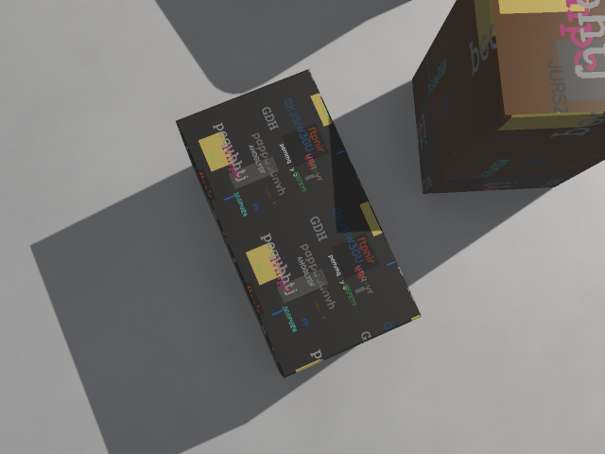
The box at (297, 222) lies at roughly 0.306 metres from the camera.
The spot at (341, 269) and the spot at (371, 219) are 0.026 metres apart.
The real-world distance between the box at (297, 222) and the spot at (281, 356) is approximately 0.058 metres.
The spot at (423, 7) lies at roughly 0.412 metres from the camera.
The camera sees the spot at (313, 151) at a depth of 0.312 metres.
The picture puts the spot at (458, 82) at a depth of 0.314 metres.
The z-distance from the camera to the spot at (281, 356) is 0.296 metres.
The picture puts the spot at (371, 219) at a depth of 0.309 metres.
